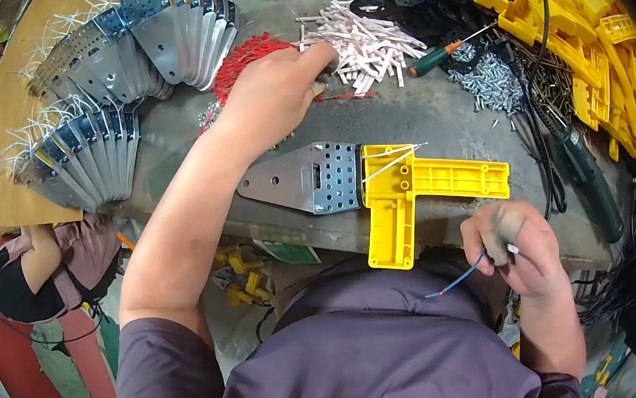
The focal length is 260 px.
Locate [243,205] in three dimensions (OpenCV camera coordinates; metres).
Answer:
(-0.084, 0.007, 0.280)

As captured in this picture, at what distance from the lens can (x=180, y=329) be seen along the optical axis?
0.201 metres

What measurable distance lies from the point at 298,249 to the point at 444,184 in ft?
0.624

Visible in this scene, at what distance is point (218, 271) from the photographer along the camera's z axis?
1.112 meters

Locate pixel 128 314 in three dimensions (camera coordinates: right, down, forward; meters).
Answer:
(-0.190, 0.113, 0.185)

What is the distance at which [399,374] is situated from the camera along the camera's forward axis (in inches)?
5.96

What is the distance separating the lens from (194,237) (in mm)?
214

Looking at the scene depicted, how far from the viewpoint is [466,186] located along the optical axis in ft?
0.707

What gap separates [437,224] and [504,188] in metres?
0.082

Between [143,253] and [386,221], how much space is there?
0.247 m

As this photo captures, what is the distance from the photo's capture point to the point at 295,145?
10.84 inches

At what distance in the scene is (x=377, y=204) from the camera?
0.254 meters

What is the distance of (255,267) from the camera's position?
105.6 centimetres

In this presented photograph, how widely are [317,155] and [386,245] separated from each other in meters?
0.113

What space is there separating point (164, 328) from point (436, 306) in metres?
0.292

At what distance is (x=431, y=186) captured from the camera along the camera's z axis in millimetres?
224

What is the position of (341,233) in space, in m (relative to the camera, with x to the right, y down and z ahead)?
(0.025, 0.035, 0.264)
